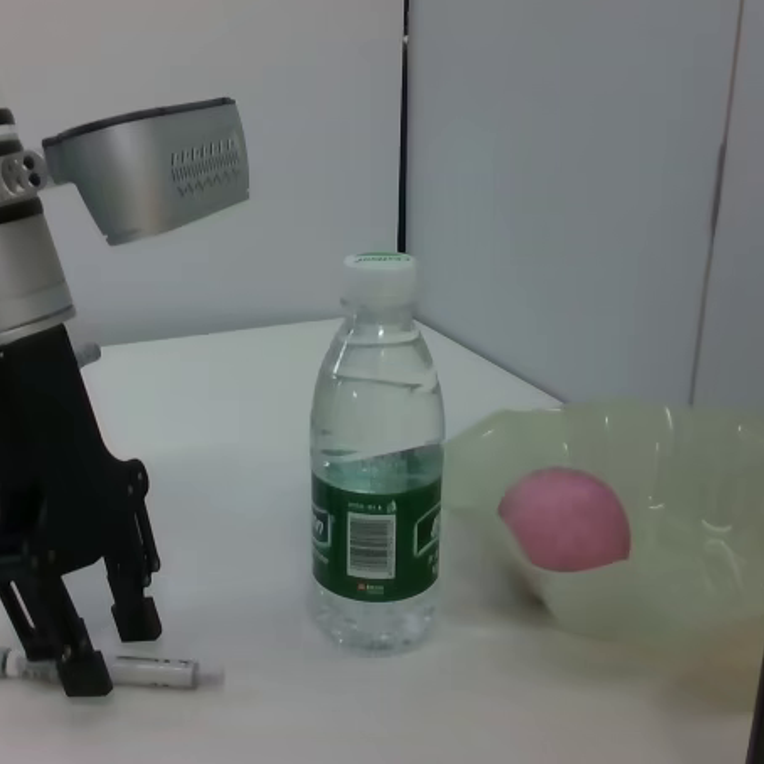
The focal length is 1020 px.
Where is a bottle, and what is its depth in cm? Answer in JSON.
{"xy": [377, 403], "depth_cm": 43.0}
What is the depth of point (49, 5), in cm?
81.1
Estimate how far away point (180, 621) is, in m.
0.495
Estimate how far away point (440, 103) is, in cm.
88.0
